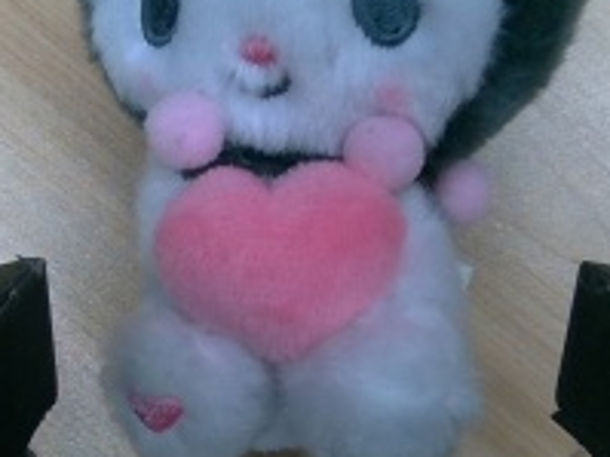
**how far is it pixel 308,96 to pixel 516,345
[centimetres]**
The distance is about 7.4 cm.

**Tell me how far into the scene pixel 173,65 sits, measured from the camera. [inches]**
The camera is 3.6 in from pixel 173,65.

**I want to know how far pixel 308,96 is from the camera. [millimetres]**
86 mm or so.

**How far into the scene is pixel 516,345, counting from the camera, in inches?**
Its depth is about 5.2 in.

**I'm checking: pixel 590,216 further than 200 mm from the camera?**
no

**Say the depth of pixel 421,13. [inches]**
I'd say 3.2 in.

